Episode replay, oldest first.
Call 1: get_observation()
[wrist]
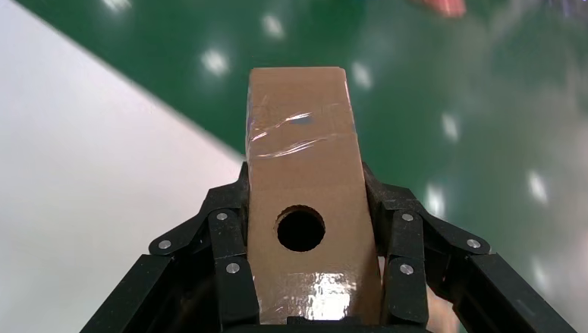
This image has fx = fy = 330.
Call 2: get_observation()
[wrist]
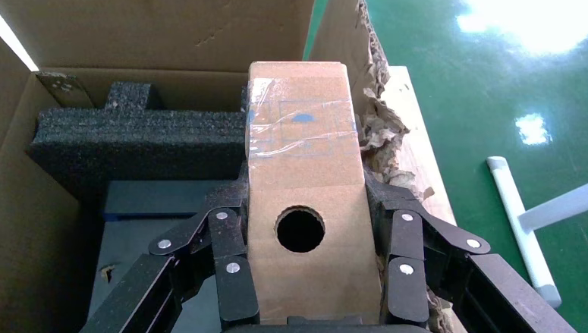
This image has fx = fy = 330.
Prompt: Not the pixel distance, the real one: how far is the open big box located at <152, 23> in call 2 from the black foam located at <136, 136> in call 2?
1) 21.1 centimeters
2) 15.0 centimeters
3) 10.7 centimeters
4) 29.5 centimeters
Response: 3

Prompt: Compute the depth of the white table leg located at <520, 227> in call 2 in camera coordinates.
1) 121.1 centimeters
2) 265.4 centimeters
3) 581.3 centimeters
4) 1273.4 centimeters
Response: 1

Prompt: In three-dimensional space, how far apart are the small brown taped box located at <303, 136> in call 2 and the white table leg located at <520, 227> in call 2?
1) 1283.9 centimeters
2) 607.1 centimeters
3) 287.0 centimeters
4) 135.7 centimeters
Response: 4

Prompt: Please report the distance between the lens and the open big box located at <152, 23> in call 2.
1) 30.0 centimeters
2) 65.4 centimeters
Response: 1

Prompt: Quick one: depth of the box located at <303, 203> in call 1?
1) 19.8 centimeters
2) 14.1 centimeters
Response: 2

